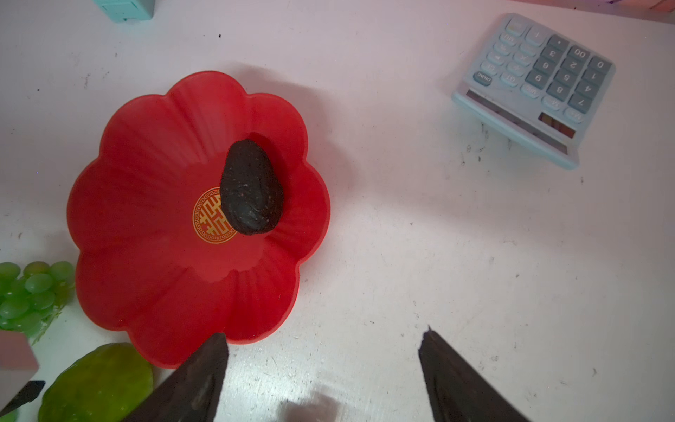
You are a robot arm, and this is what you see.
<question>Distance of the spot at pixel (547, 178) from the lens in metres? Digits only.</question>
<answer>0.245</answer>
<question>How far away does the spot at pixel (206, 40) sit from the point where this was shot in metres? Digits only.</question>
<answer>0.307</answer>
<question>how far is the spot at pixel (302, 172) from the spot at pixel (206, 40) in real life
Report lengths in metres. Digits only.</question>
<answer>0.231</answer>
<question>what is distance between the spot at pixel (219, 78) and the spot at pixel (547, 178)
Report lengths in metres. Digits only.</question>
<answer>0.352</answer>
<question>Camera-to-spot at pixel (302, 172) range in metres? Digits only.</question>
<answer>0.228</answer>
<question>For the spot at pixel (407, 393) and the spot at pixel (191, 226), whose distance to the camera is larger?</question>
<answer>spot at pixel (191, 226)</answer>
